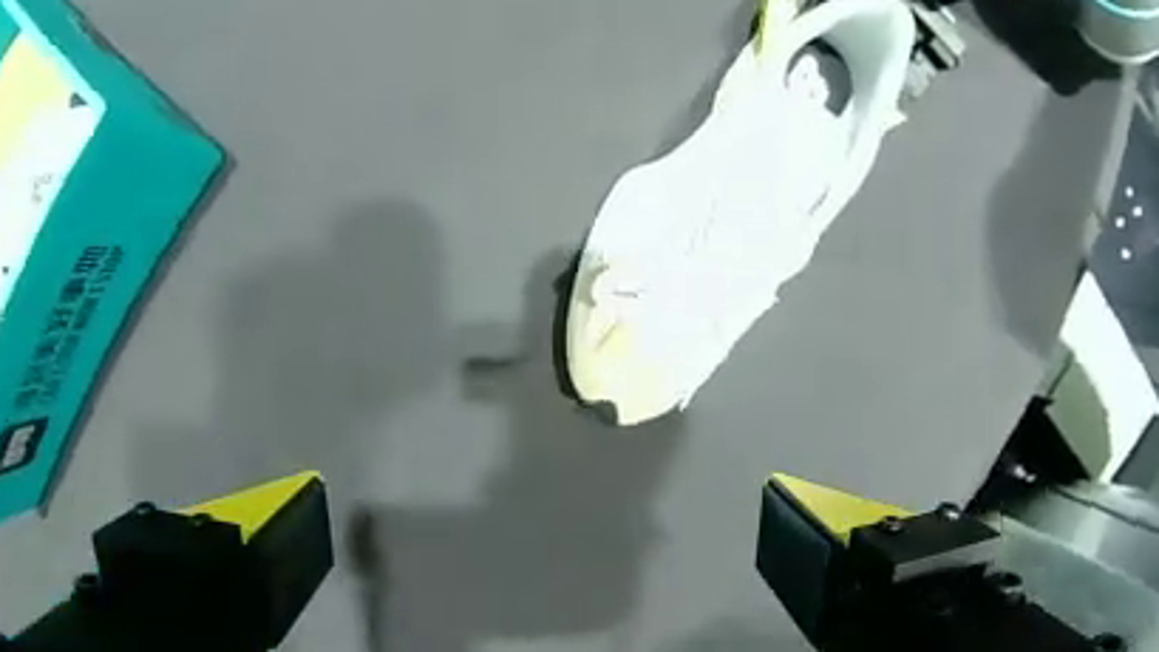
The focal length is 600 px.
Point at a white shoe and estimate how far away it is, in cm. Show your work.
Location: (701, 231)
Opposite edges: (679, 147), (809, 257)
Apparent span = √((809 - 679)² + (257 - 147)²) = 170 px
Physical span ≈ 9.3 cm
Depth = focal length · physical span / apparent span = 600 · 9.3 / 170 = 32.8 cm
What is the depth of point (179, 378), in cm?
35.4
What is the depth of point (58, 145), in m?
0.27
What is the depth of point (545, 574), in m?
0.37
